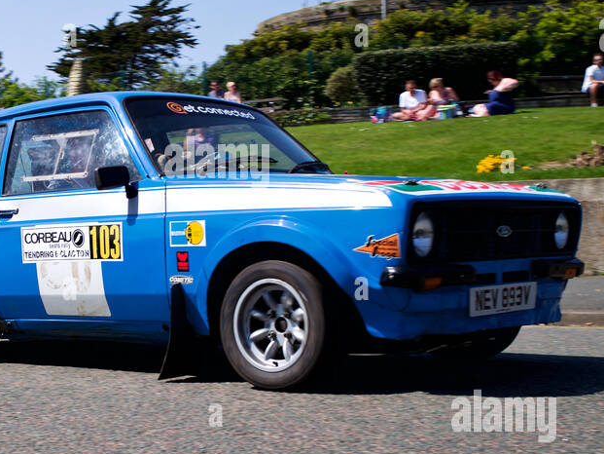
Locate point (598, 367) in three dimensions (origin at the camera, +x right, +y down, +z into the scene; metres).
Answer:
(1.91, 0.91, 6.82)

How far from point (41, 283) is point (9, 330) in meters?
0.58

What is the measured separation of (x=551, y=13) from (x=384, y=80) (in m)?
10.8

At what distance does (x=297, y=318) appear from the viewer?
5731 millimetres

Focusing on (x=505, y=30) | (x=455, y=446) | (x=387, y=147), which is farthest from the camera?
(x=505, y=30)

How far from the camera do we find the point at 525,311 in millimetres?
6224

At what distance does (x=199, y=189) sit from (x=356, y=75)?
816 inches

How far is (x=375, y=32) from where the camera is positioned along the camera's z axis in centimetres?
3874

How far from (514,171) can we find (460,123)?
5.05 meters

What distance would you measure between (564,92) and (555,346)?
1866 centimetres

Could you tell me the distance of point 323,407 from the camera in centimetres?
552

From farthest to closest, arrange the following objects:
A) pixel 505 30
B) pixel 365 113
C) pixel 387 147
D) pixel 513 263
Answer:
pixel 505 30, pixel 365 113, pixel 387 147, pixel 513 263

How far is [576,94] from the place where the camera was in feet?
77.7

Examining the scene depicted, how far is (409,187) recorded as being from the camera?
18.6ft

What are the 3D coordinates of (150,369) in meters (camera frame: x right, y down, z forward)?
(-1.06, 1.00, 7.12)

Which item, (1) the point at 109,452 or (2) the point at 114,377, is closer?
(1) the point at 109,452

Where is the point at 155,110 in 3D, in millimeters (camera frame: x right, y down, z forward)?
(-998, -790, 6893)

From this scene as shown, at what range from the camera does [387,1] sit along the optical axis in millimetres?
48316

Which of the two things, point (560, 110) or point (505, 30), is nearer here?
point (560, 110)

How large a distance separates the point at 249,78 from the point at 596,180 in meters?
17.9

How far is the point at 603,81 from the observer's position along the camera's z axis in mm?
21296

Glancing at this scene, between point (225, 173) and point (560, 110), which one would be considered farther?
point (560, 110)

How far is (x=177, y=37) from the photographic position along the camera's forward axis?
43660mm
